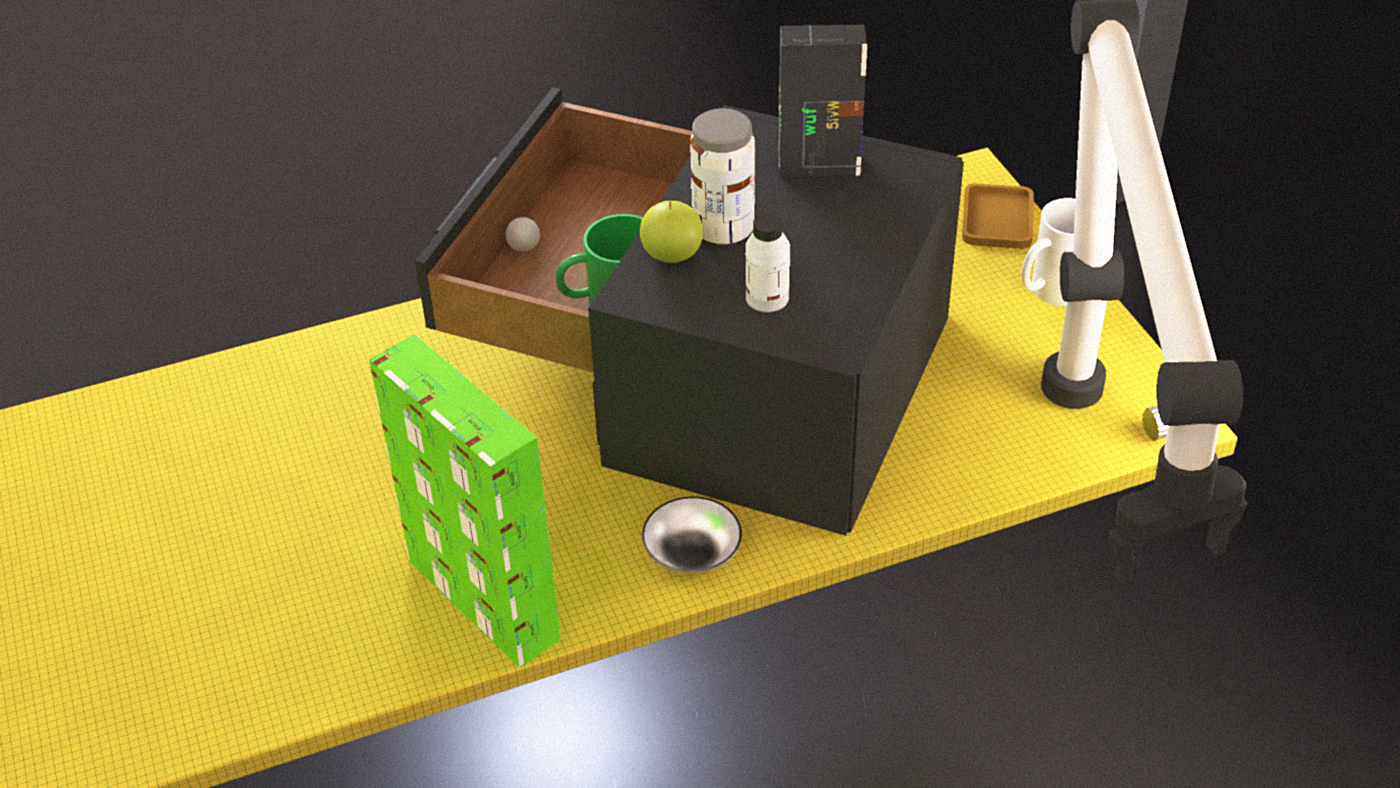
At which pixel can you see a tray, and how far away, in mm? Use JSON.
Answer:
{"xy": [998, 216], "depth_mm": 2347}

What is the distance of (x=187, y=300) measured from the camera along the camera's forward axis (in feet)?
11.105

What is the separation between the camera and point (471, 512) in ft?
5.678

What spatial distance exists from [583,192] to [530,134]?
0.345ft

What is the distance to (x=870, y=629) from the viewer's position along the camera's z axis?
2.799 meters

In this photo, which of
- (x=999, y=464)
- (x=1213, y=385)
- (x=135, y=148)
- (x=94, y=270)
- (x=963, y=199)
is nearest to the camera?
(x=1213, y=385)

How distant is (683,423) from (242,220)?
1.872m

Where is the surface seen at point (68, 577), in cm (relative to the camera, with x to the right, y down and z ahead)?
(-67.7, 19.7, 194.3)

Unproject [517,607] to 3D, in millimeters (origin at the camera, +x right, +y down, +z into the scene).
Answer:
(-180, 210, 1783)

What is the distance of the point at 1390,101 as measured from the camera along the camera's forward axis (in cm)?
376.3

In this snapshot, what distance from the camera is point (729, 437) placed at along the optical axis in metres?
1.929

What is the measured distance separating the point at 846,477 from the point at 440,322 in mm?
487

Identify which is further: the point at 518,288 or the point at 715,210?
the point at 518,288

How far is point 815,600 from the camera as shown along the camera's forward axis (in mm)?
2842

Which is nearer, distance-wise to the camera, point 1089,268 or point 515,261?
point 1089,268

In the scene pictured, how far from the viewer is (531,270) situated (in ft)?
6.873

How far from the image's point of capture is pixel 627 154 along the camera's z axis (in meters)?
2.204

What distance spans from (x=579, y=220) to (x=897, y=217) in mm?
403
